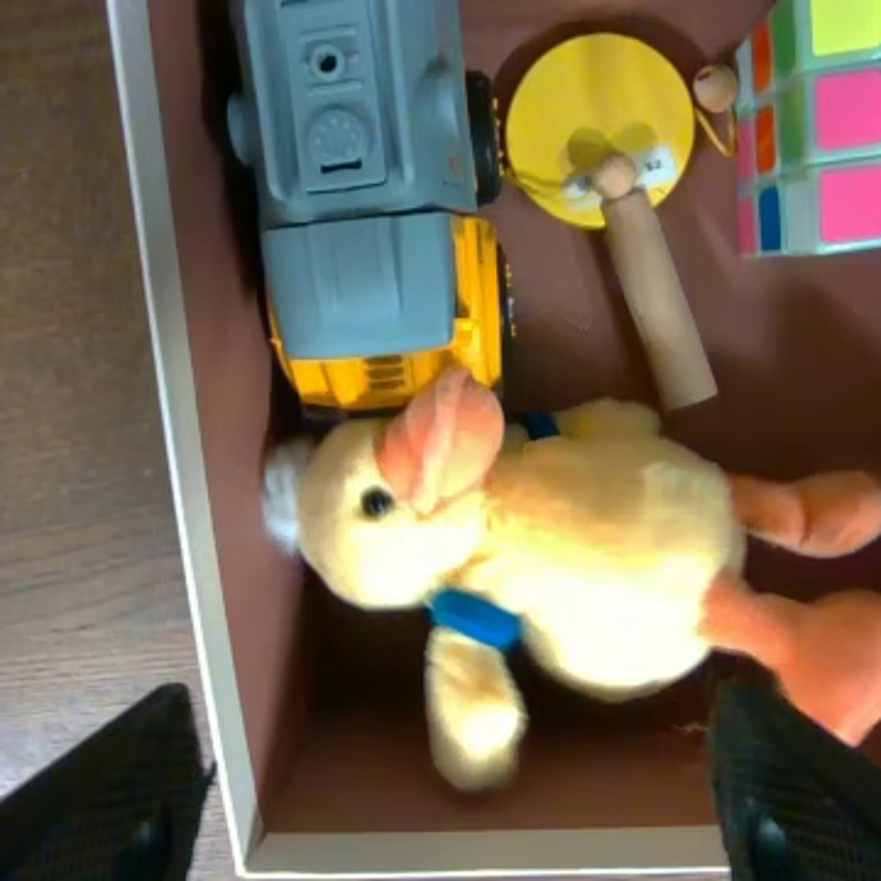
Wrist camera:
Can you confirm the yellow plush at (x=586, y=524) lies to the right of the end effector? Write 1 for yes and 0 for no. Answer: 1
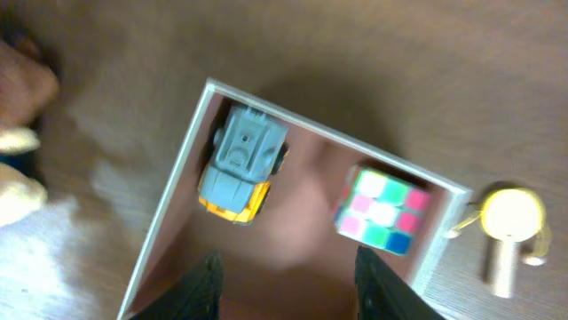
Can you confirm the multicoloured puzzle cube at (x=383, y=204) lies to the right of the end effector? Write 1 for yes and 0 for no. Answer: 1
